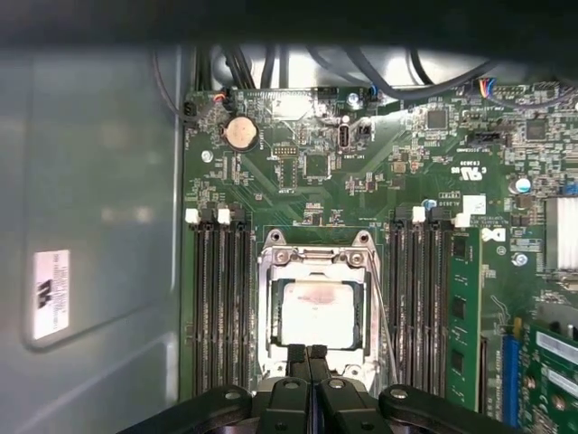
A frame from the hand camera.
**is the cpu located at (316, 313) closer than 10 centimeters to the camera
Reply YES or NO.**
NO

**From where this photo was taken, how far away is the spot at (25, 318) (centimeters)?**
around 11.7 centimeters

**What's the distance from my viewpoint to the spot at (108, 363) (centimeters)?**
around 16.5 centimeters

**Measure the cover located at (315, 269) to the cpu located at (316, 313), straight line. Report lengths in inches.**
around 1.0 inches

